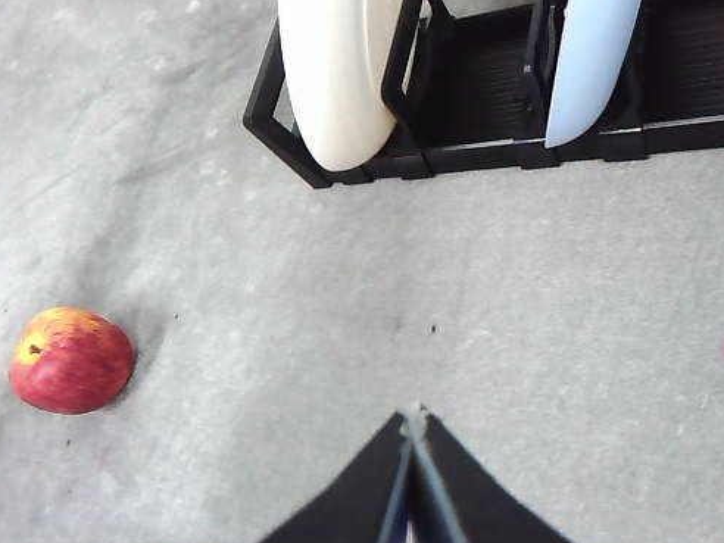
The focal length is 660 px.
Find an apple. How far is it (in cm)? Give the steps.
Position in the image: (74, 358)
Edges: (48, 409), (96, 315)
Apparent size = √((96 - 48)² + (409 - 315)²) = 106 px
True size ≈ 7.0 cm
Distance = focal length × true size / apparent size = 660 × 7.0 / 106 = 43.6 cm
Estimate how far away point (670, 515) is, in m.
0.30
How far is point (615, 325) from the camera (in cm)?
34.2
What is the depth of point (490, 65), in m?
0.44
